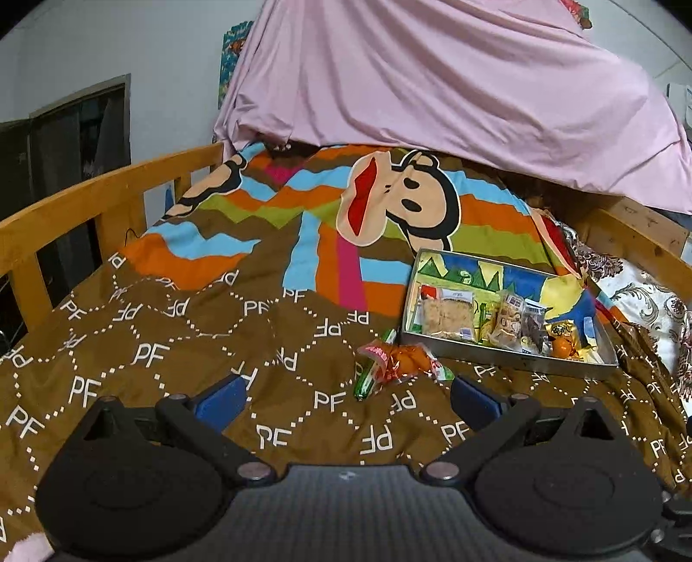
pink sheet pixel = <432, 87>
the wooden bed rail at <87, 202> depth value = 13.1 inches
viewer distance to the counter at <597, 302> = no counter visible
